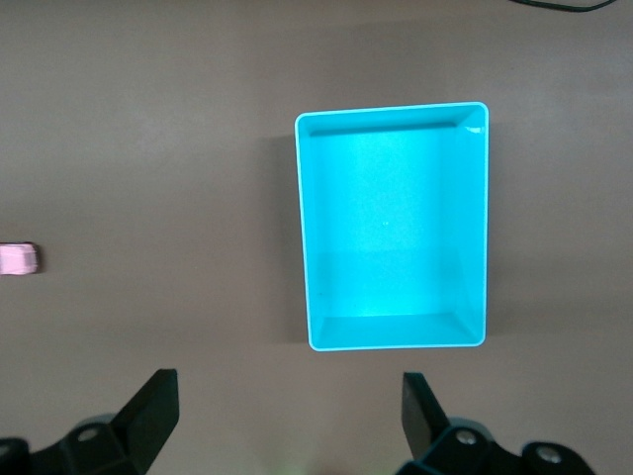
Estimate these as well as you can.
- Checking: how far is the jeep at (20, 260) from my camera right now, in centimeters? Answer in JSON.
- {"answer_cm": 64.5}
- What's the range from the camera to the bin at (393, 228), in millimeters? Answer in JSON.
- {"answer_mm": 611}
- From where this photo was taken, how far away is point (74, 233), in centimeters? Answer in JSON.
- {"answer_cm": 64.2}
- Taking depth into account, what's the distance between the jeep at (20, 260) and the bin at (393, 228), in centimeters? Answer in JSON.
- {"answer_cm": 63.0}
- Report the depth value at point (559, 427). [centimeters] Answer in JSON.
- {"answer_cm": 64.9}
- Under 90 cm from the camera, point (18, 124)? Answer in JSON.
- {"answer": true}
